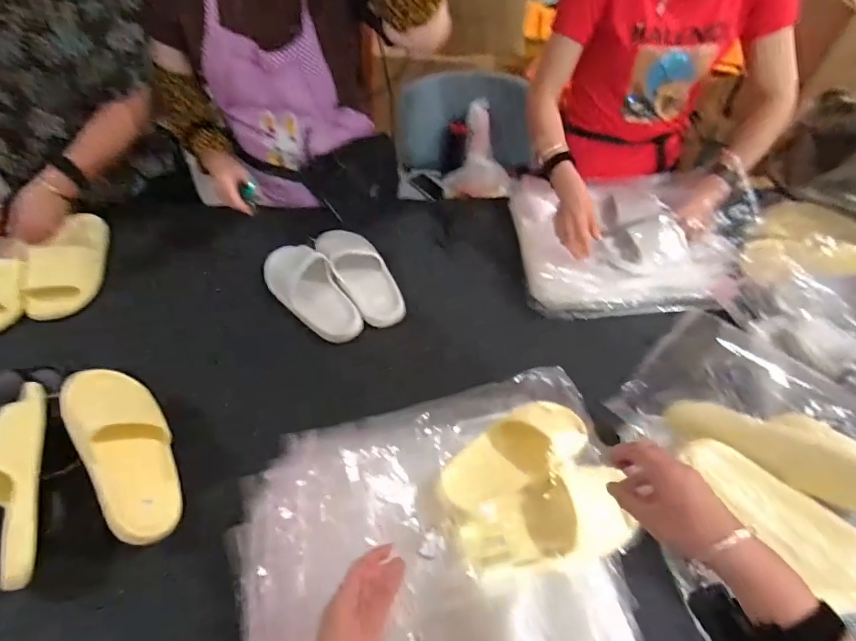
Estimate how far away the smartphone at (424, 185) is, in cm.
153.5
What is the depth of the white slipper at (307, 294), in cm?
83.7
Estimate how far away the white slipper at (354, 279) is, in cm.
87.7
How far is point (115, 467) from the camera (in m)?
0.587
